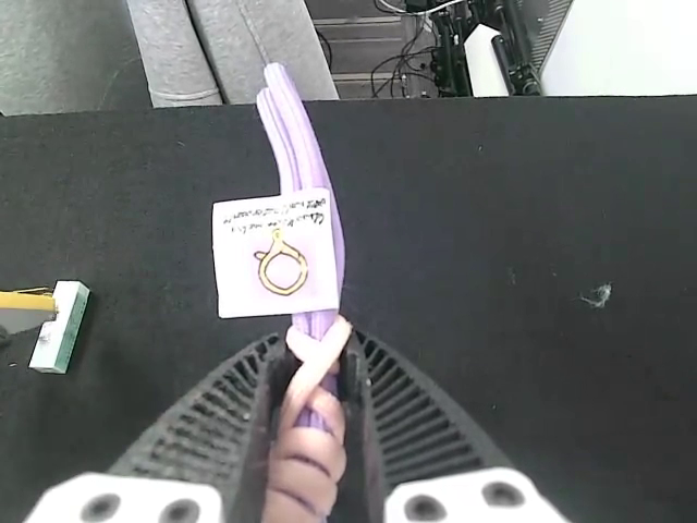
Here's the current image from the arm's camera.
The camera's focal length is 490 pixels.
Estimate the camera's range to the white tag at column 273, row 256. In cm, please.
13.0

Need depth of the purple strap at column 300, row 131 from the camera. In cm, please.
14.3

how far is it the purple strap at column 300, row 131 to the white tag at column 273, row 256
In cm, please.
3.9

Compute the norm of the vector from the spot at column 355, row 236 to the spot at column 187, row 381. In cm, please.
15.2

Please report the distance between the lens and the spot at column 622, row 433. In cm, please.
30.2

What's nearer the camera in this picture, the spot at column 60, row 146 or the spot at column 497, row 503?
spot at column 497, row 503

